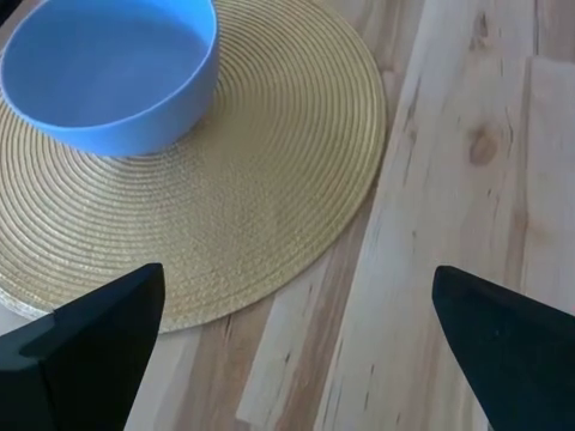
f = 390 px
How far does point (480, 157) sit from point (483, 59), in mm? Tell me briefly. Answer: I get 103 mm.
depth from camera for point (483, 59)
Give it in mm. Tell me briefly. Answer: It's roughly 337 mm from the lens.
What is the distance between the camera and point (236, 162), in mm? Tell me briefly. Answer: The depth is 299 mm.
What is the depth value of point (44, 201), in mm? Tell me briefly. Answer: Roughly 291 mm.
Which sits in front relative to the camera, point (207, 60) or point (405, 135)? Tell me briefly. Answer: It looks like point (207, 60) is nearer.
